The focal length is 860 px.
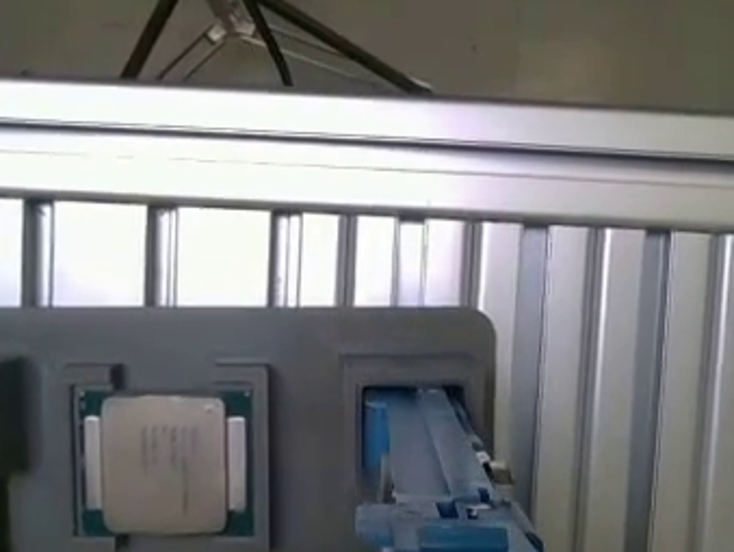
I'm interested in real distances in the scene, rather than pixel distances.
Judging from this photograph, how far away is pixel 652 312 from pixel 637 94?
0.90 meters

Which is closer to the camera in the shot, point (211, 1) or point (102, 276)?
point (102, 276)

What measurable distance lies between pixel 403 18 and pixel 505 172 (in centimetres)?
87.4

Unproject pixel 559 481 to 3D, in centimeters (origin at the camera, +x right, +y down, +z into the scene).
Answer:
(6.4, 6.9, 28.2)

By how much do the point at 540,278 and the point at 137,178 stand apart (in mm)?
136

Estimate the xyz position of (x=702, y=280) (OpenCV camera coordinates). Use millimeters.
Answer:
(113, 2, 288)

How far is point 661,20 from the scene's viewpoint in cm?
111.7

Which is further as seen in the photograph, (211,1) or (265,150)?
(211,1)

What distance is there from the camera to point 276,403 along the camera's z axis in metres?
0.27

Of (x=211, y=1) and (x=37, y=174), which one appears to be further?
(x=211, y=1)

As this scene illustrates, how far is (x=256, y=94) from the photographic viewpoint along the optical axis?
283 millimetres

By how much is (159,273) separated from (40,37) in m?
0.94

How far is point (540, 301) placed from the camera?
285 mm

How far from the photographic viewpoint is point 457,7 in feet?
3.65

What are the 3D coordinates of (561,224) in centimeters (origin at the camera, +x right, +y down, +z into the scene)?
(6.5, -1.7, 28.7)

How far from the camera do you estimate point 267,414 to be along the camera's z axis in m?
0.27

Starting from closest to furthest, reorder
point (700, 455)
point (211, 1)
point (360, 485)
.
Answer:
1. point (360, 485)
2. point (700, 455)
3. point (211, 1)

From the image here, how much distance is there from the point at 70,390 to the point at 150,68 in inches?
32.67

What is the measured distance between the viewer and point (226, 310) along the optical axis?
0.28 meters

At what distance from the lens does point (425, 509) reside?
0.14 metres

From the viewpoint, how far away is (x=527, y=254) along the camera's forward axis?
0.29 metres

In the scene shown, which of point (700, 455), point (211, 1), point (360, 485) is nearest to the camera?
point (360, 485)
